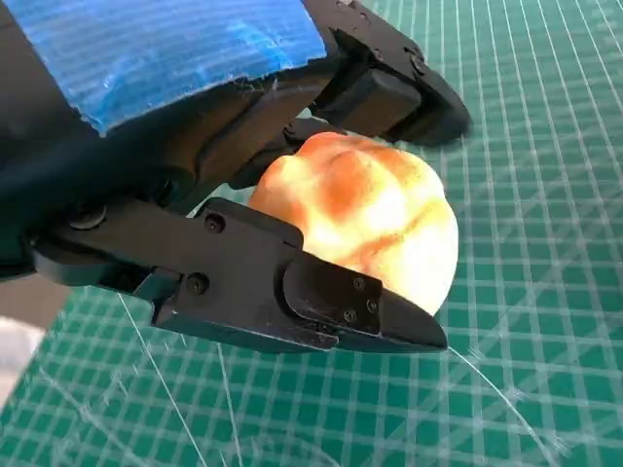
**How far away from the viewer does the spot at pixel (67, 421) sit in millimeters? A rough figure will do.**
about 144mm

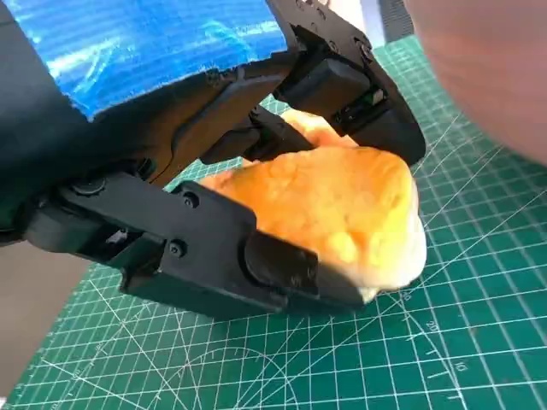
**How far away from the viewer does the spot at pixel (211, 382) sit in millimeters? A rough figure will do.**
about 127mm

